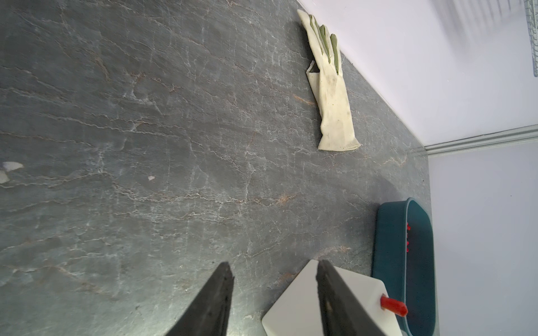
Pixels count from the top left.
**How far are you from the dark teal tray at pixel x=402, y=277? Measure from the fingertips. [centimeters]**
The dark teal tray at pixel x=402, y=277 is 36.2 cm away.

